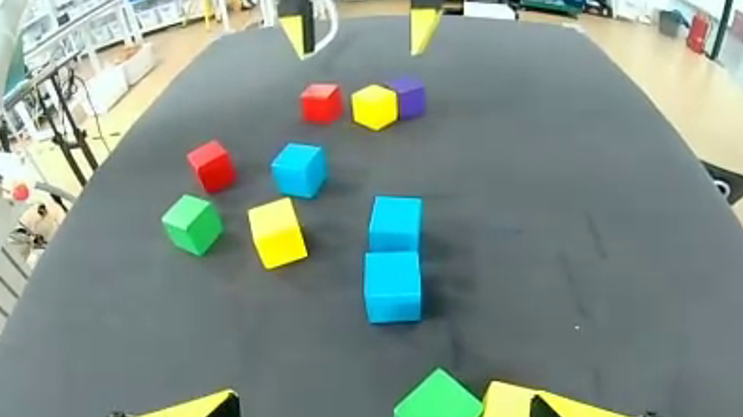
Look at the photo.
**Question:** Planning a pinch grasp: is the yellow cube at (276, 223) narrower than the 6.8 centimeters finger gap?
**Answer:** Yes.

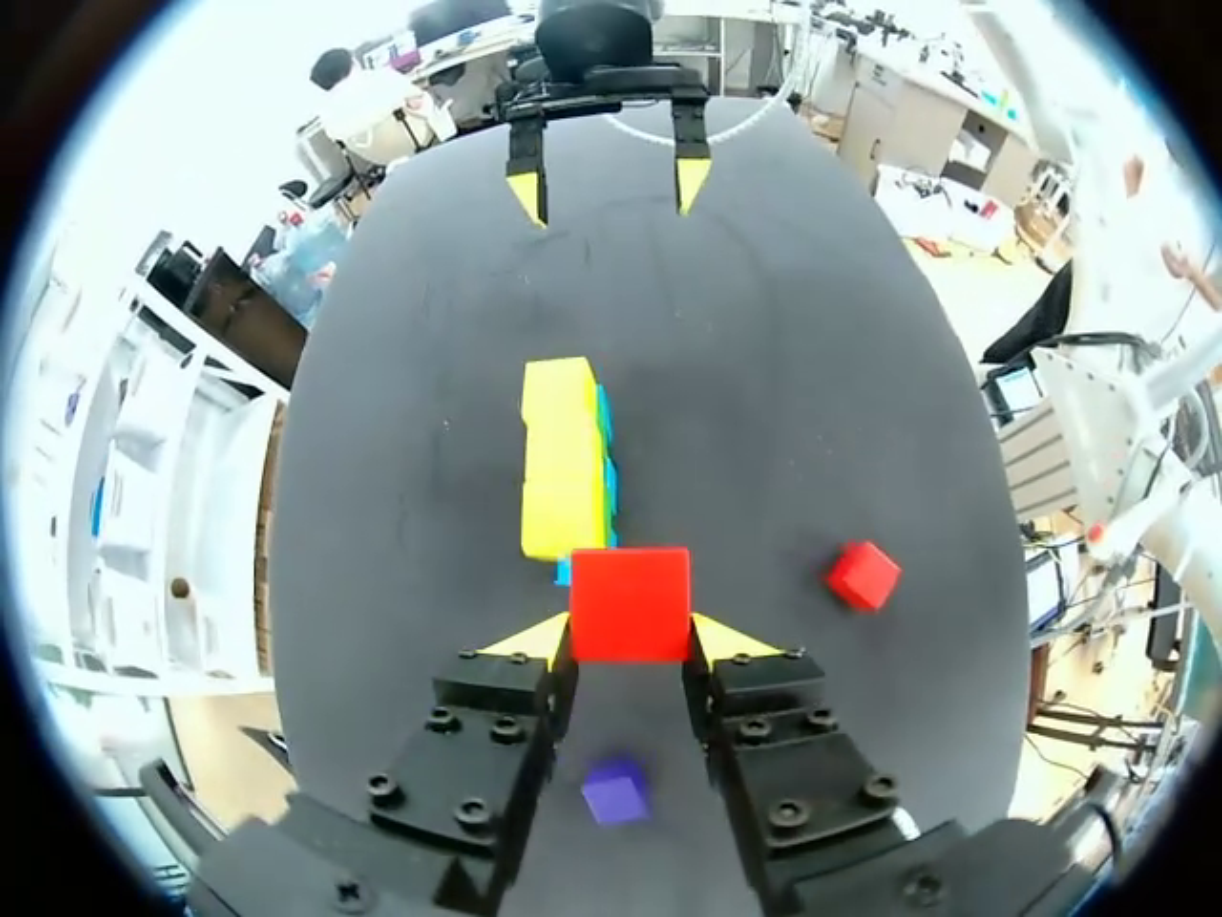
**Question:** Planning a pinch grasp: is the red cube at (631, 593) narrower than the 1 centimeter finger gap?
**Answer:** No.

